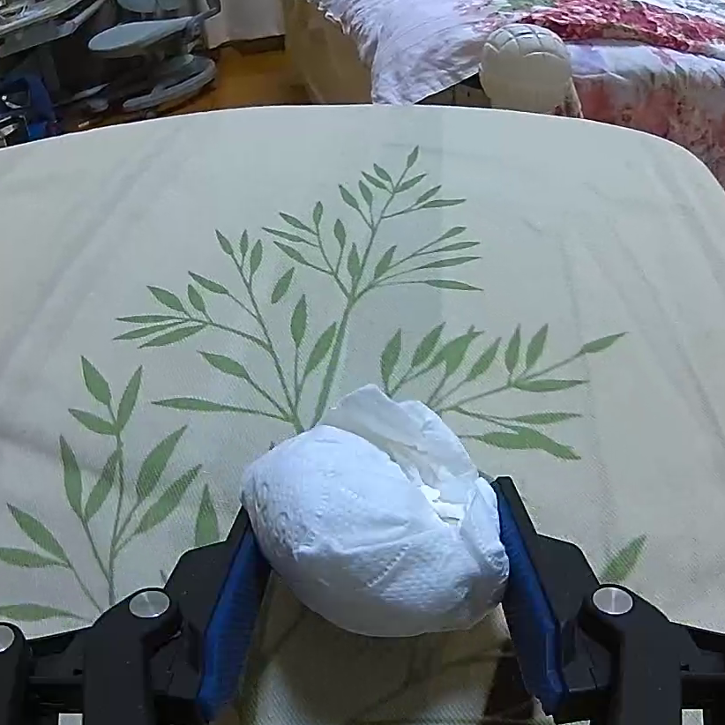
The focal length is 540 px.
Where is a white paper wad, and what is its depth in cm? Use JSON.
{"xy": [372, 531], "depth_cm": 8.5}
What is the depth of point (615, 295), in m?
0.19
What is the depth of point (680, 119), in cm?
56.7
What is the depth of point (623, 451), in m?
0.15
